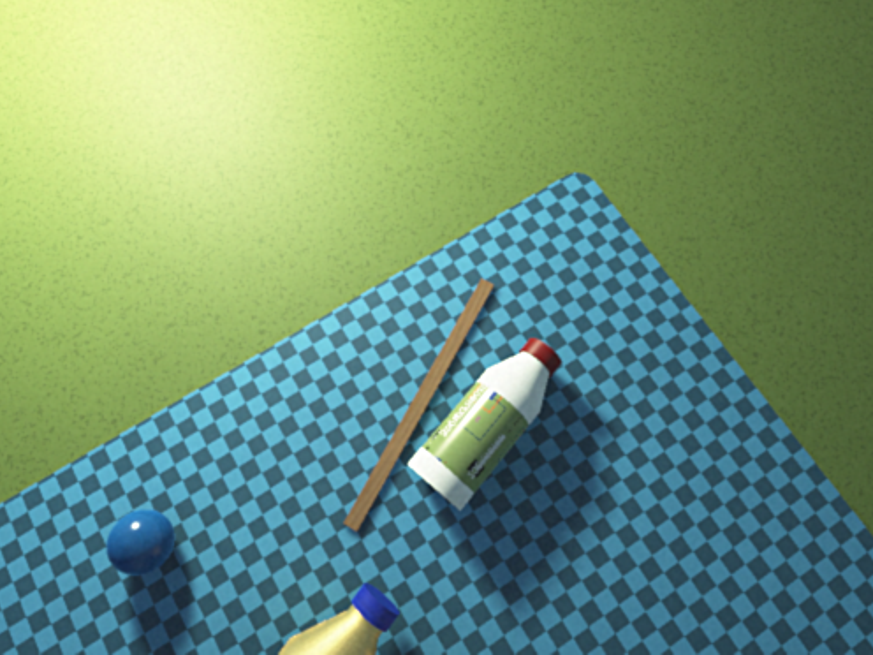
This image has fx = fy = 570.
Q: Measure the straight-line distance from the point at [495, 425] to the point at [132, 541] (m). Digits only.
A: 0.253
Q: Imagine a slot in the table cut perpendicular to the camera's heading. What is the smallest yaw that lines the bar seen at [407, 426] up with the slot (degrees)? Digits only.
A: 61
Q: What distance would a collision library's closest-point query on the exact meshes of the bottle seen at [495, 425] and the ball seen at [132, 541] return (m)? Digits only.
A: 0.171
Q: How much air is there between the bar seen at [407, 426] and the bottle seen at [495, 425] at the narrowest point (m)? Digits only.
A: 0.015
